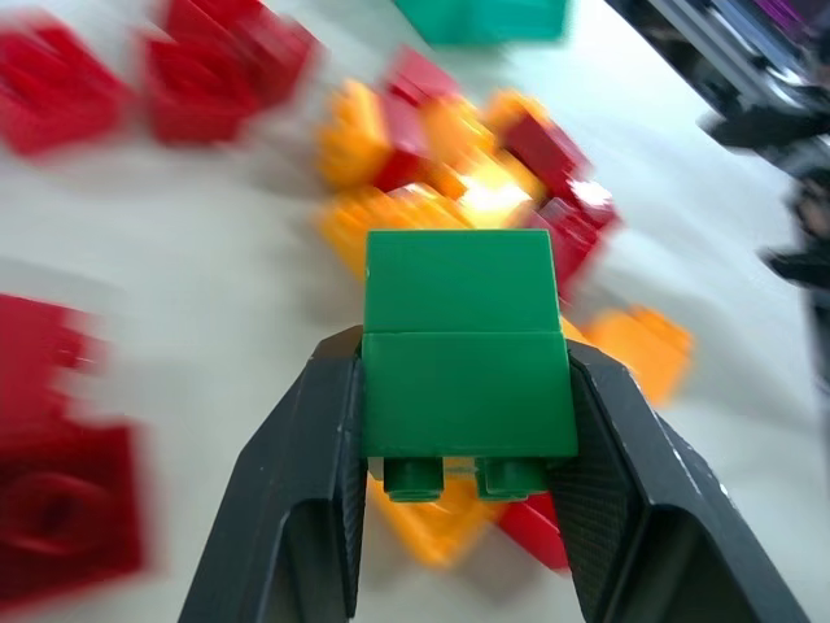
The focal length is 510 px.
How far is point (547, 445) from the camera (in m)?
0.073
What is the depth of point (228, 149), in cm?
18.3
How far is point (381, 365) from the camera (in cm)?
7.9
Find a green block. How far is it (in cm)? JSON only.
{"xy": [433, 282], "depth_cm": 8.5}
